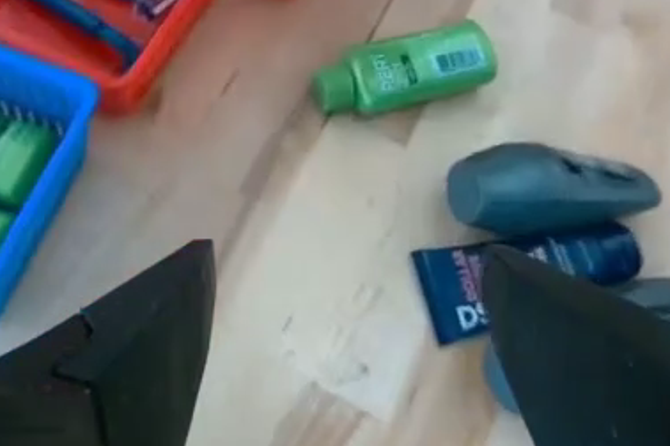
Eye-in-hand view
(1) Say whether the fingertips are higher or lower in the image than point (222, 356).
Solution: higher
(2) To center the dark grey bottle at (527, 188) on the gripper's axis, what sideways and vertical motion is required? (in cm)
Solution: 9.3 centimetres right, 4.2 centimetres down
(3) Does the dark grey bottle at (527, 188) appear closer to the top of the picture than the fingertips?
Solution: yes
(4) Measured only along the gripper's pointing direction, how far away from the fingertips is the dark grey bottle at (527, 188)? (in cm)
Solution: 14.2 centimetres
